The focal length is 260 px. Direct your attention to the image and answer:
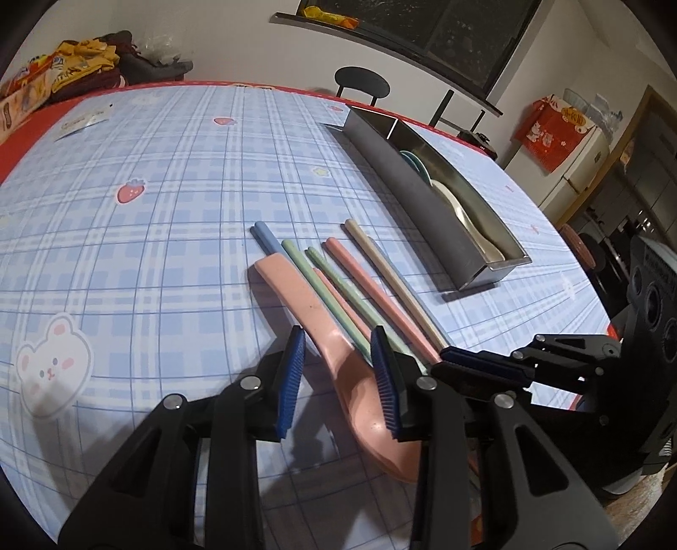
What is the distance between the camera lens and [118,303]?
10.2cm

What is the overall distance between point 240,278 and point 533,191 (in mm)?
2040

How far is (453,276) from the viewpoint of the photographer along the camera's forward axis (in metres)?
0.204

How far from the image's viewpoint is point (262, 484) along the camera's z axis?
81 millimetres

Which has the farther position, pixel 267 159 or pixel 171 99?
pixel 171 99

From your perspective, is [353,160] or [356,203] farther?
[353,160]

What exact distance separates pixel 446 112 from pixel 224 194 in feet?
5.401

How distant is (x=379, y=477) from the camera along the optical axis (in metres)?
0.097

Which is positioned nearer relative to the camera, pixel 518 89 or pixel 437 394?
pixel 437 394

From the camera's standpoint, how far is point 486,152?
117.3 cm

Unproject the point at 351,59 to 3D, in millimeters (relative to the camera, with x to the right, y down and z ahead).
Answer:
(63, -1007, 939)

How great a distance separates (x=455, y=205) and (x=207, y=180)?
0.802 ft

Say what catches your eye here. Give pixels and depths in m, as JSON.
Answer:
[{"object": "counter", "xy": [169, 212], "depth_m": 0.150}, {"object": "pink spoon", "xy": [322, 334], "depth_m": 0.124}]

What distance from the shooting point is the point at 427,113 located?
129.4 centimetres

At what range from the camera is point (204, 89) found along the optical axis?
313 mm

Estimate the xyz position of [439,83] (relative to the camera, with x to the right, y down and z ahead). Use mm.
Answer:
(577, -1079, 1125)

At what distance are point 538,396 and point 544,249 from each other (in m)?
0.331

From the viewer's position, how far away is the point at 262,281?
5.74 inches
